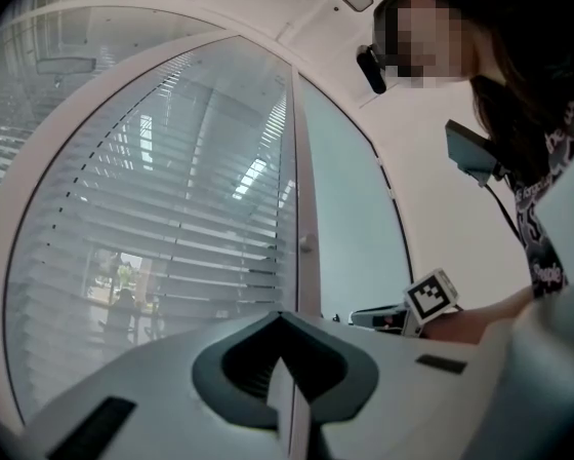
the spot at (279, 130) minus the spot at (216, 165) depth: 5 inches
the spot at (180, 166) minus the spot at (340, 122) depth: -34 inches
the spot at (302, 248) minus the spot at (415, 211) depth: -32 inches
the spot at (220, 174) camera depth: 10 inches
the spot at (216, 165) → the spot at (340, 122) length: 49 inches
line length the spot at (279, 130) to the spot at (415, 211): 51 inches
